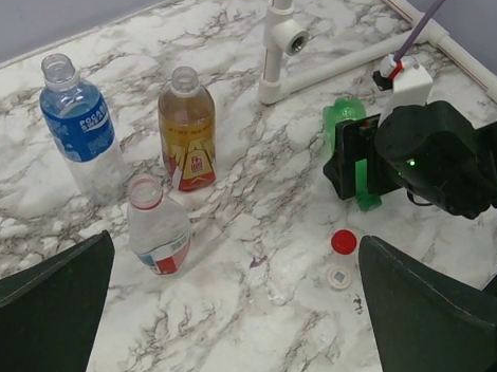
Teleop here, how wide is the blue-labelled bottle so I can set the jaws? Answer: ~0.063 m.
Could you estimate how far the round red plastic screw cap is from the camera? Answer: ~0.542 m.
